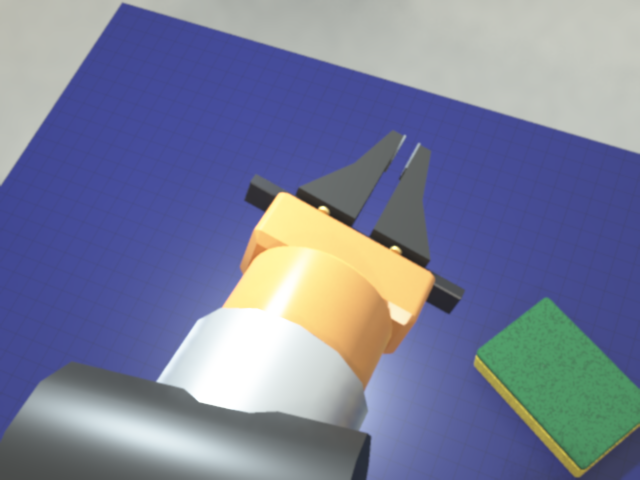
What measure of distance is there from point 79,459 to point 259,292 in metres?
0.094

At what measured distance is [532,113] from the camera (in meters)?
1.533

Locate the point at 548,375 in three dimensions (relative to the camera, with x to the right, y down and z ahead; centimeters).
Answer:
(14.6, 8.6, 58.0)

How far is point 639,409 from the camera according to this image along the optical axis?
1.857 feet

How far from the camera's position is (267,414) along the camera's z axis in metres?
0.289

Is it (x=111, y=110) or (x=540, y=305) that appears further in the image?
(x=111, y=110)

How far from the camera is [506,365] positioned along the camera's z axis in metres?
0.584

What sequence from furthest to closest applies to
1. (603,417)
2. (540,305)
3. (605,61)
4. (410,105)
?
(605,61) > (410,105) > (540,305) > (603,417)

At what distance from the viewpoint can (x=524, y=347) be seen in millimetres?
589

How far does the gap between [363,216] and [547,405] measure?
0.631 ft

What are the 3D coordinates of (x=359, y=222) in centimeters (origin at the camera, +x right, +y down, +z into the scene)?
(2.9, -1.3, 66.9)

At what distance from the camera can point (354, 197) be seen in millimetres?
389

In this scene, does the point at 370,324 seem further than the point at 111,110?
No

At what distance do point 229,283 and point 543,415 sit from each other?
23.5cm

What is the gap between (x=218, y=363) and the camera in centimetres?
30.1

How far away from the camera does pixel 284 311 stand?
321mm

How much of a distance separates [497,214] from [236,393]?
41.0cm

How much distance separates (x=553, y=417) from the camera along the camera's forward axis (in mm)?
567

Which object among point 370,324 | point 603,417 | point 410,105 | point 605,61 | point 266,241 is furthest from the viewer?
point 605,61

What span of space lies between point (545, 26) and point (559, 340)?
3.766ft

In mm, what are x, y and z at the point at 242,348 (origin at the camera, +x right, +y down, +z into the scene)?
(-26, 36, 305)

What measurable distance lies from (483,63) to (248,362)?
1370mm
